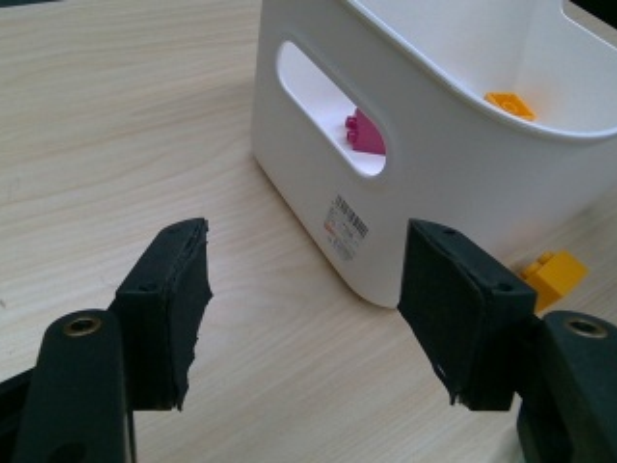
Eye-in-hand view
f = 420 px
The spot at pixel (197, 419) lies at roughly 0.197 m from the camera.
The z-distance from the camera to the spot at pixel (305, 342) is 0.231 m.
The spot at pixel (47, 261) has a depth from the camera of 0.225 m.
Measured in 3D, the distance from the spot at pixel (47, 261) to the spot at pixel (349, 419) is 0.186 m.
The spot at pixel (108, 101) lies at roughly 0.307 m from the camera.
